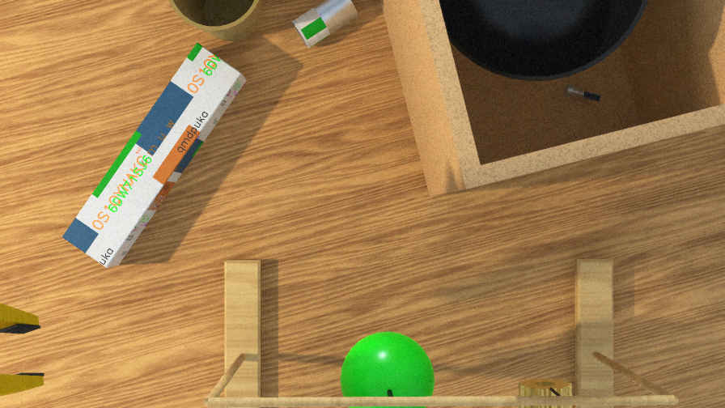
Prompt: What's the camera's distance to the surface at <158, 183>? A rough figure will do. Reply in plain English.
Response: Roughly 0.67 m from the viewpoint.

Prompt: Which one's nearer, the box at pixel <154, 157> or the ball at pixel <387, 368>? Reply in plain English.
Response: The ball is closest.

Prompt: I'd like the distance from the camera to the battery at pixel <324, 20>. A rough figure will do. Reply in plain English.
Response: I'd estimate 0.68 m.

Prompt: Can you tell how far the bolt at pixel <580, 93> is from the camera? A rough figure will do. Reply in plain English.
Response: Depth: 0.70 m.

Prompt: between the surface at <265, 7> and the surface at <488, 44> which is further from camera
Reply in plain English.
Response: the surface at <265, 7>

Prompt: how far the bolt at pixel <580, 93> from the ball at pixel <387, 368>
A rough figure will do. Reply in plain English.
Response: Just about 0.30 m.

